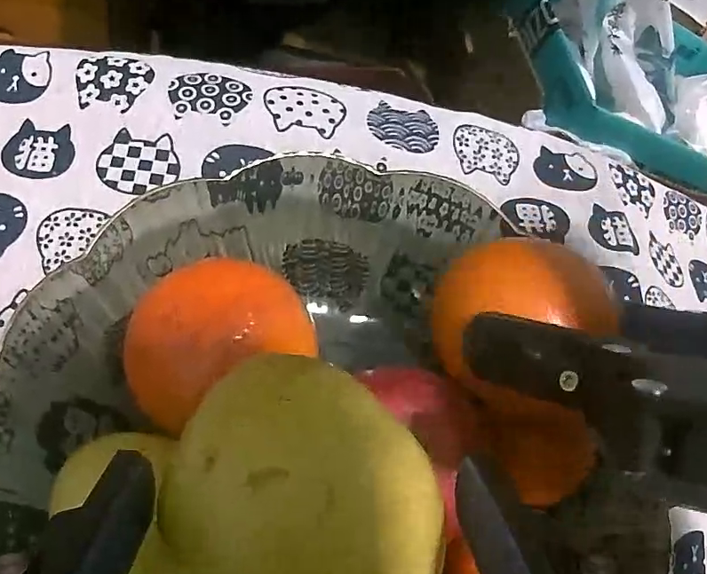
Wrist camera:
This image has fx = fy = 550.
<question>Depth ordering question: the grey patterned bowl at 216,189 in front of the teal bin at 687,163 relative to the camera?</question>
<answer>yep</answer>
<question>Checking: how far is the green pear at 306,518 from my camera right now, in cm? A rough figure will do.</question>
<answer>It's 7 cm away.</answer>
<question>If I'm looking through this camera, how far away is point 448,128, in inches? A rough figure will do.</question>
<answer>That's 11 in.</answer>
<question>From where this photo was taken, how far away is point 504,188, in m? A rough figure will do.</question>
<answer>0.29 m or so.</answer>
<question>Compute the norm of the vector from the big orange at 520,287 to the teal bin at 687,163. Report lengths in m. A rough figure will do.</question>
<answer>About 0.42 m apart.</answer>
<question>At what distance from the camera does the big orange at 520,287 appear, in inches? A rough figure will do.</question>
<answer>6 in, roughly.</answer>
